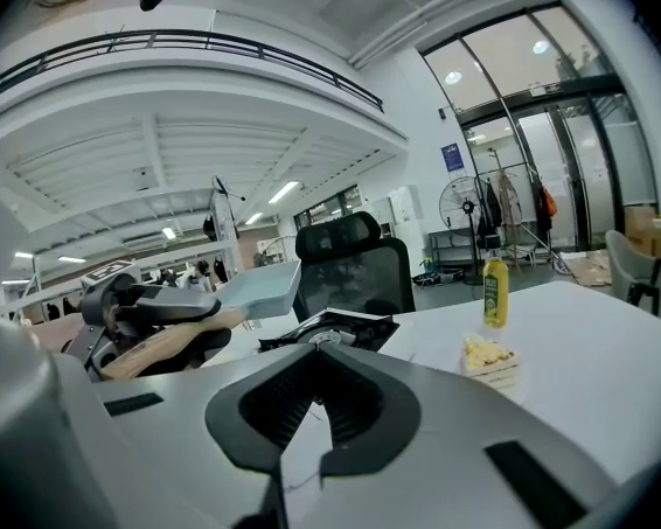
Prompt: For the log: distance between the surface at 209,218 and the surface at 213,303?
Response: 1.72 m

Prompt: Measure the surface at 364,124 to the surface at 277,140, straight line.
Response: 1.25 m

Prompt: What's the range from the camera to the surface at 277,140?
Response: 2.14 m

